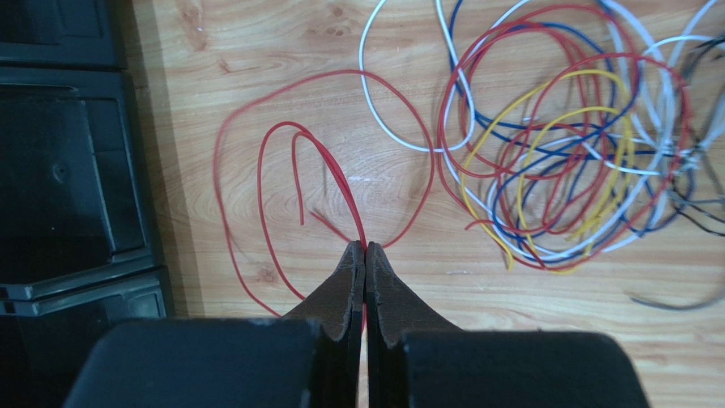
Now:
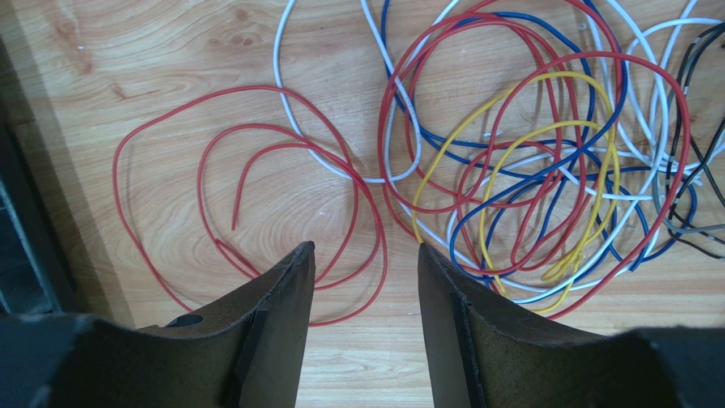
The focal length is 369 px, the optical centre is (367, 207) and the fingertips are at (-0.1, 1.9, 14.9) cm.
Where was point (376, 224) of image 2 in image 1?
[428, 189]
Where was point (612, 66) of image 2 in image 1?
[629, 69]
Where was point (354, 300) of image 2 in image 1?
[401, 258]
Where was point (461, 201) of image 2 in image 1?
[501, 172]
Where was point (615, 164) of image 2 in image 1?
[629, 148]
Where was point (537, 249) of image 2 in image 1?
[562, 217]
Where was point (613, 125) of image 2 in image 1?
[628, 115]
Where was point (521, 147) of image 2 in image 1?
[554, 128]
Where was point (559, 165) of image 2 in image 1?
[583, 143]
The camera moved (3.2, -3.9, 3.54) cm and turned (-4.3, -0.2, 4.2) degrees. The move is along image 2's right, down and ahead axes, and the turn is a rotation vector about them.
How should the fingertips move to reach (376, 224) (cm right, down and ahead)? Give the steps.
Match in image 1: (428, 189)
Lens distortion: small
With the camera's turn undone = (428, 189) rotated by (4.3, 0.2, -4.2) degrees = (427, 157)
Parallax in y = 157 − 224 = -67 px
Pixels from centre = 157 − 207 = -50 px
Depth = (focal length × move down − pixels from centre × move ahead) ÷ parallax = (369 × (-3.9) − (-50) × 3.54) ÷ (-67) = (-1439.1 − (-177)) ÷ (-67) = -1262.1 ÷ (-67) = 18.8 cm
Right of the camera = (x − centre x) × depth ÷ focal length = (376 − 367) × 18.8 ÷ 369 = 0.5 cm
Down from the camera = (y − centre y) × depth ÷ focal length = (224 − 207) × 18.8 ÷ 369 = 0.9 cm
Offset = (right, down, depth) − fingertips = (0.5, 0.9, 18.8) − (-0.1, 1.9, 14.9) = (0.6, -1.0, 3.9) cm
Between the fingers? no
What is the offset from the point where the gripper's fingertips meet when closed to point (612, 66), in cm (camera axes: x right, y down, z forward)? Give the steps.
Match in image 1: (629, 69)
Lens distortion: small
With the camera's turn undone = (629, 69) rotated by (4.3, 0.2, -4.2) degrees = (628, 16)
Parallax in y = 16 − 66 = -50 px
Pixels from centre = 16 − 207 = -191 px
Depth = (focal length × move down − pixels from centre × move ahead) ÷ parallax = (369 × (-3.9) − (-191) × 3.54) ÷ (-50) = (-1439.1 − (-676.14)) ÷ (-50) = -762.96 ÷ (-50) = 15.3 cm
Right of the camera ≈ 10.3 cm
Down from the camera ≈ -5.9 cm
Offset = (right, down, depth) − fingertips = (10.3, -5.9, 15.3) − (-0.1, 1.9, 14.9) = (10.4, -7.8, 0.4) cm
Between the fingers? no
